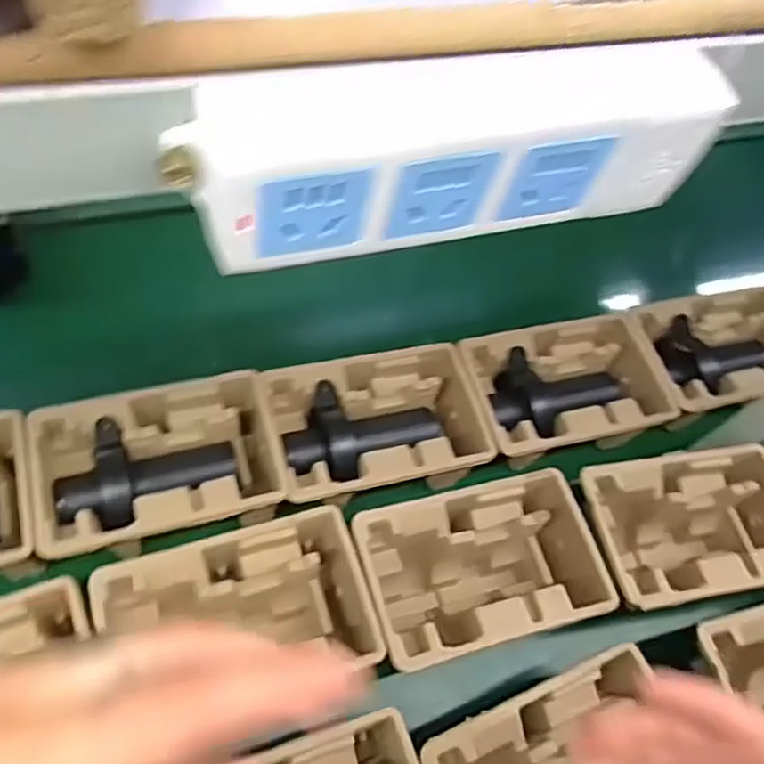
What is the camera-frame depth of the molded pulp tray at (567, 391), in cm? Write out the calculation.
Edge pixels: (485, 407), (663, 367)
True size parallel to the image plane ≈ 21.6 cm
Apparent size = sqrt((663 - 485)^2 + (407 - 367)^2) = 182 px
Focal length ≈ 670 px
Distance = focal length * true size / apparent size = 670 * 21.6 / 182 = 79.5 cm
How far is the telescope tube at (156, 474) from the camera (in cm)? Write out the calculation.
Edge pixels: (57, 521), (233, 448)
True size parallel to the image plane ≈ 19.0 cm
Apparent size = sqrt((233 - 57)^2 + (521 - 448)^2) = 191 px
Distance = focal length * true size / apparent size = 670 * 19.0 / 191 = 66.6 cm
